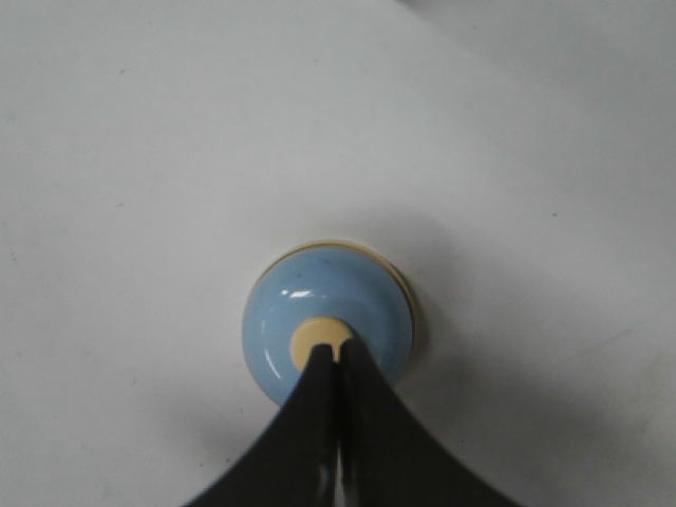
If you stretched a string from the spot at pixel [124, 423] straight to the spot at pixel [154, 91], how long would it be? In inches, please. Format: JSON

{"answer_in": 5.1}

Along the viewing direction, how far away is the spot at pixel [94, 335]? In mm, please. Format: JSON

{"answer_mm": 204}

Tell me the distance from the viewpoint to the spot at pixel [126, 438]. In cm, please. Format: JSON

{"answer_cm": 20.3}

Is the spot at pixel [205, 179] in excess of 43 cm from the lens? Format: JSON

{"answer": false}

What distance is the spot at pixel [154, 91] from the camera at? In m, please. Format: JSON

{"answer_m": 0.206}

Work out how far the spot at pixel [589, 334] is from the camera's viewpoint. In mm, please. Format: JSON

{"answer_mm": 197}

